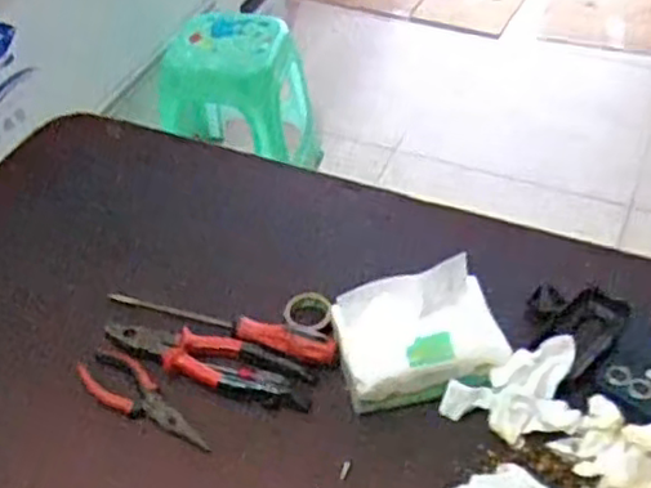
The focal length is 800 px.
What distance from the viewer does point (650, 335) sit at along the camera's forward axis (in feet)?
2.481

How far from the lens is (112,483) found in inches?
27.67

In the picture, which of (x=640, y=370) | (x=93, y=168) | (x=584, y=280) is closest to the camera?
(x=640, y=370)

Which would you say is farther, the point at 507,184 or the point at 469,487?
the point at 507,184

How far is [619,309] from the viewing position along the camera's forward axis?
779 mm

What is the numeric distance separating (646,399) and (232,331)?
14.81 inches

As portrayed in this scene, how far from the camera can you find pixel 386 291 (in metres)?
0.705

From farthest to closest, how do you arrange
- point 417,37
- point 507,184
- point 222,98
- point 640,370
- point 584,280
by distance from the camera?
1. point 417,37
2. point 507,184
3. point 222,98
4. point 584,280
5. point 640,370

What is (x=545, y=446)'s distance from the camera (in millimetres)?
694

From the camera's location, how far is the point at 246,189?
93.2cm

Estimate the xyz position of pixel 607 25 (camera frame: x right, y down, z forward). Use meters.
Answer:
(0.826, -0.644, 2.422)

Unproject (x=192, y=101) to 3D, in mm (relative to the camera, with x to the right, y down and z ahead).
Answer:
(-302, -326, 1812)

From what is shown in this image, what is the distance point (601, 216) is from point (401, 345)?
4.602ft

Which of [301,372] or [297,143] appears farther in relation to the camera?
[297,143]

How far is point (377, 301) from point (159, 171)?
14.20 inches

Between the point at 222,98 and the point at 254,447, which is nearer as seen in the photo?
the point at 254,447

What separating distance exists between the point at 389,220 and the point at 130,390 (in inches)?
13.69

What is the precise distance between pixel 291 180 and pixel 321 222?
60mm

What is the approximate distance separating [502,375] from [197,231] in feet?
1.342

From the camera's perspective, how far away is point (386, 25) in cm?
250.3

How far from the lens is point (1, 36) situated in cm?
145.1

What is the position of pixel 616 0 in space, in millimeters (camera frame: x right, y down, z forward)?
(865, -727, 2461)

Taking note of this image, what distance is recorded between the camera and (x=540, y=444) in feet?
2.284
